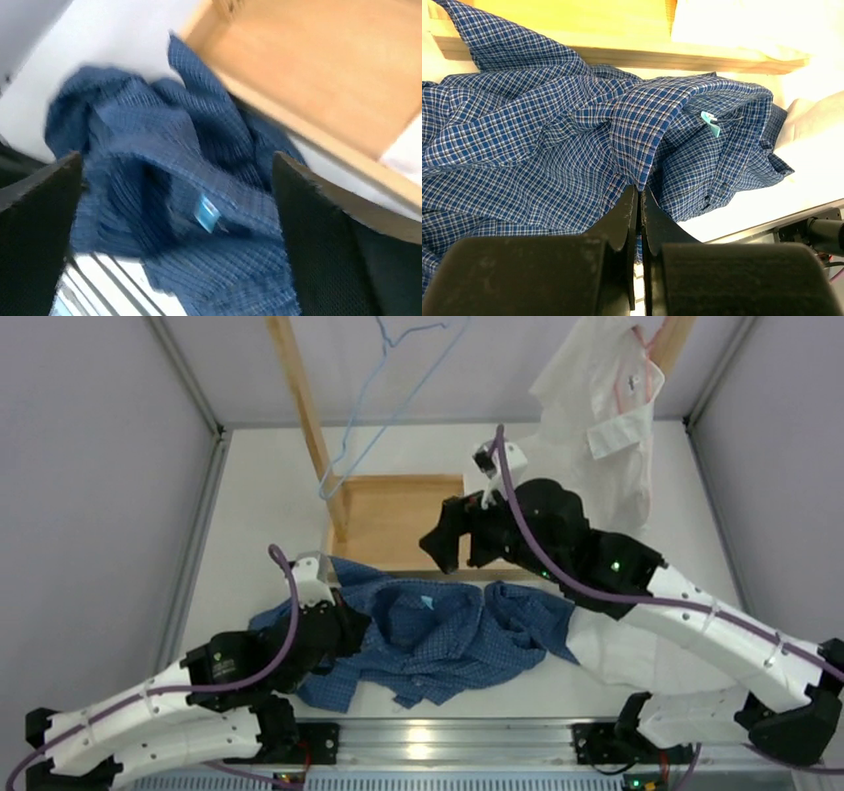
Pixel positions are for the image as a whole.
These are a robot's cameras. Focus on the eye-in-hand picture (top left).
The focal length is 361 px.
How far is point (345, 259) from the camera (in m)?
0.08
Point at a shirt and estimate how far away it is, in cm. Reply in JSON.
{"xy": [158, 153], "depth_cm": 29.7}
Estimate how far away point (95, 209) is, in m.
0.33
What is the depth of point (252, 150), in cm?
44.3
